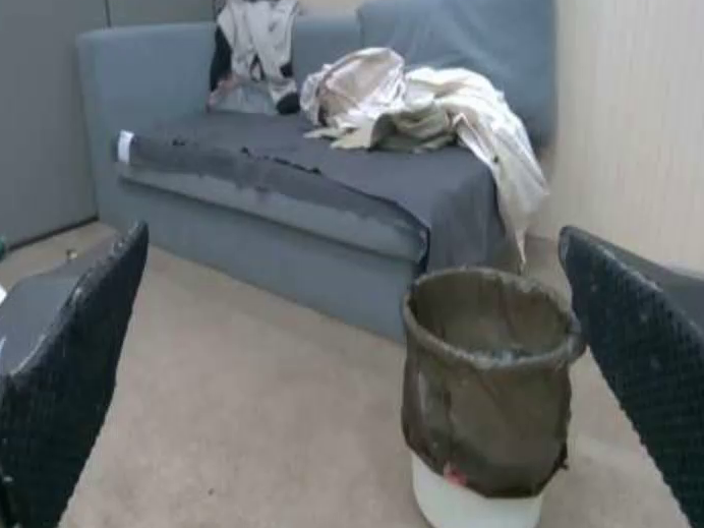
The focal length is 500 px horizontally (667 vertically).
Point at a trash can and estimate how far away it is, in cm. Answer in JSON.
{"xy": [491, 338], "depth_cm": 85.9}
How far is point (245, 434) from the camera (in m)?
0.961
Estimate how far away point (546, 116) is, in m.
1.526
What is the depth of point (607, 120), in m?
1.502
